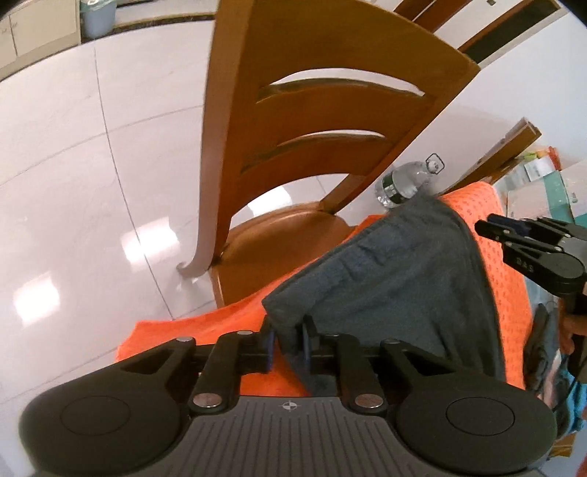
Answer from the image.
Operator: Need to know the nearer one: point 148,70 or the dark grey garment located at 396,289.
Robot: The dark grey garment located at 396,289
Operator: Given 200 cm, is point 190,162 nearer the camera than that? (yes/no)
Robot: Yes
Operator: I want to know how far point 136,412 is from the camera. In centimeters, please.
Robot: 5 cm
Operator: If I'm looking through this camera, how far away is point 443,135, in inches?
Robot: 42 in
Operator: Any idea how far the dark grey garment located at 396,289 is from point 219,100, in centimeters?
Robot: 21 cm
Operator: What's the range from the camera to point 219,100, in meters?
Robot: 0.18 m
